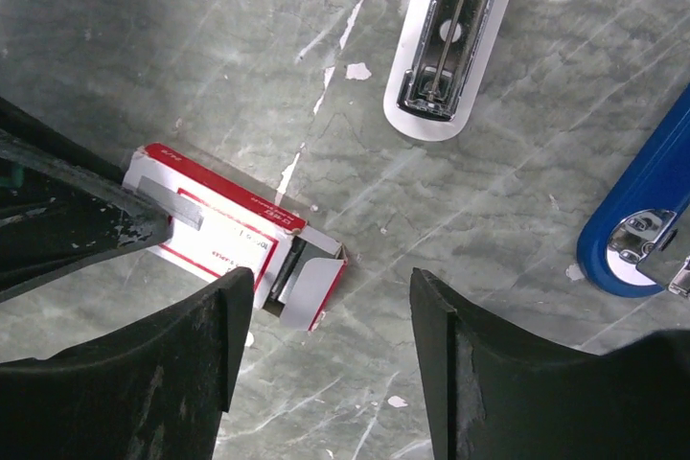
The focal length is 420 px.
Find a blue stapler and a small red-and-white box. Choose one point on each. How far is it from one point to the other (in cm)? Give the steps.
Blue stapler: at (671, 163), depth ≈ 13.6 cm
Small red-and-white box: at (221, 235), depth ≈ 15.8 cm
Offset across the image ≈ 15.6 cm
Depth offset = 15.8 - 13.6 = 2.2 cm
Distance = √(offset across the image² + depth offset²) = √(15.6² + 2.2²) = 15.8 cm
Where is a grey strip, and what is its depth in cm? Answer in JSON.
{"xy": [172, 203], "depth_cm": 15.7}
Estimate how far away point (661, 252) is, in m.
0.128
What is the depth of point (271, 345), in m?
0.189
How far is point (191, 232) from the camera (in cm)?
15.9
